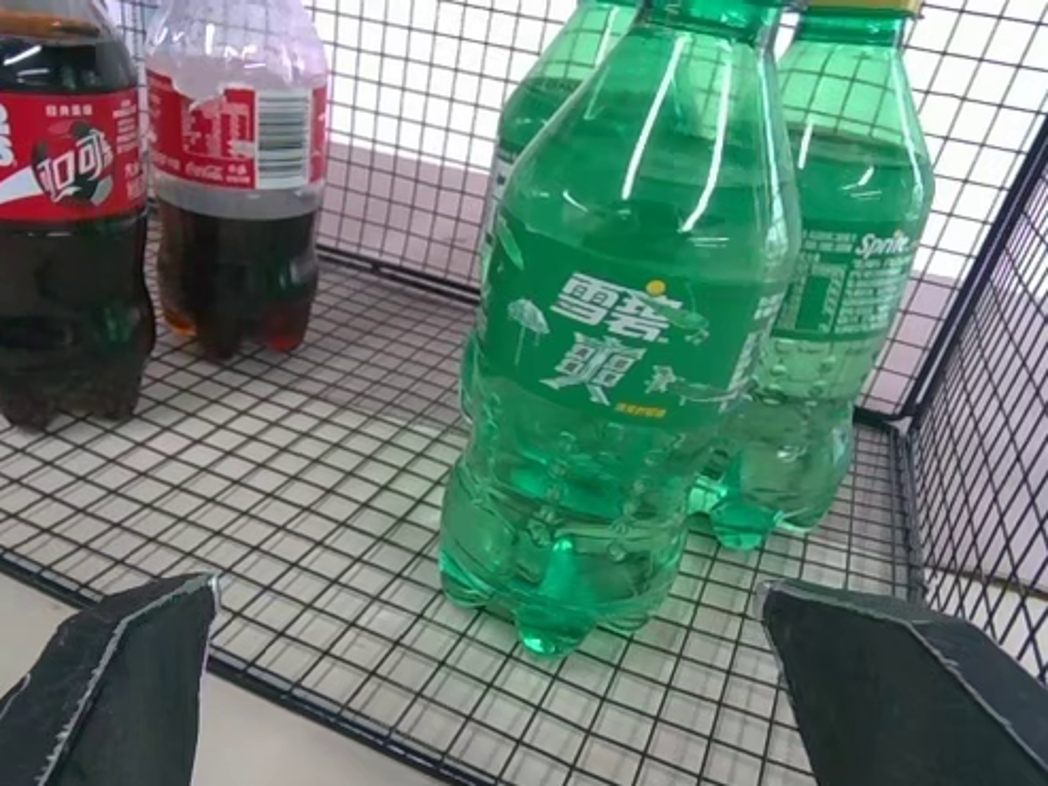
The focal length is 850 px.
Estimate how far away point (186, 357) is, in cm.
33.9
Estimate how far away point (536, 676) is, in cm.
21.5
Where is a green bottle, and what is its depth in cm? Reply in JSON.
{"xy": [645, 232], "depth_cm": 16.1}
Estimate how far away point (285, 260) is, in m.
0.325
